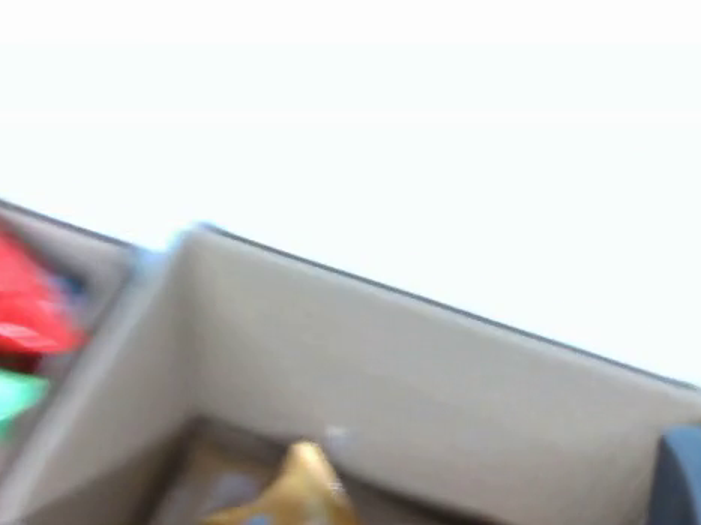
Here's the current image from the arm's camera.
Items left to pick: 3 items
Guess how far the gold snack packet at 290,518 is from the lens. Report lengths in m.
0.484 m

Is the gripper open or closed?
It isn't clear, because at most a dark blue edge of it shows at the right of the photo.

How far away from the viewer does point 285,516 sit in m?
0.485 m

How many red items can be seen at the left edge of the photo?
There is one red item at the left edge.

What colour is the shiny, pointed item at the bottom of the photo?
Gold

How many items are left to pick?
There are 3 items left to pick.

